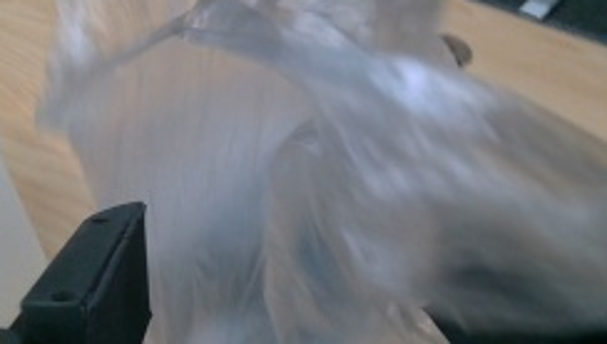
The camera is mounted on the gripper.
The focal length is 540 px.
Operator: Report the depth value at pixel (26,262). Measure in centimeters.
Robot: 25.0
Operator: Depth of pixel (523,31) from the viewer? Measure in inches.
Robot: 18.6
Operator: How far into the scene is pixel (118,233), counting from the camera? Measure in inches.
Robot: 3.4
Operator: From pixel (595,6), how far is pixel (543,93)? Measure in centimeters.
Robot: 154.6
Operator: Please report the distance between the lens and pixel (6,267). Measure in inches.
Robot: 9.3
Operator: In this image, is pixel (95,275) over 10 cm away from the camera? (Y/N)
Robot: N.
